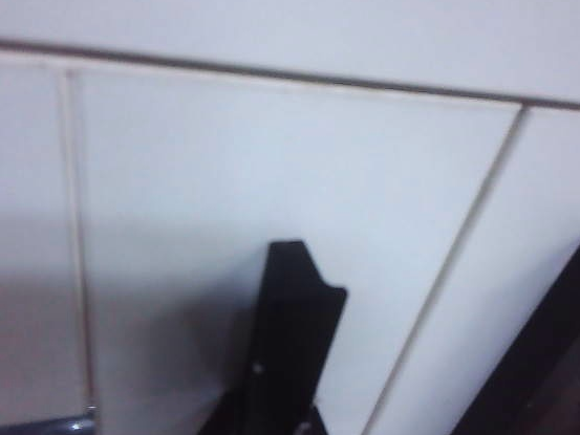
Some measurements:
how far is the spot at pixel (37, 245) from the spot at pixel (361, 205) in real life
5.2 cm
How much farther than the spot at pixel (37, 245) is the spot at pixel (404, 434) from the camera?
5.9 cm
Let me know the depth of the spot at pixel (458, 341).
11.3 cm
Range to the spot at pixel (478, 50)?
7.0 cm
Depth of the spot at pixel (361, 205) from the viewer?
8.2 cm
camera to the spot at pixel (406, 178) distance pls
8.1 cm
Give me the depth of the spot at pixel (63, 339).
8.6 cm
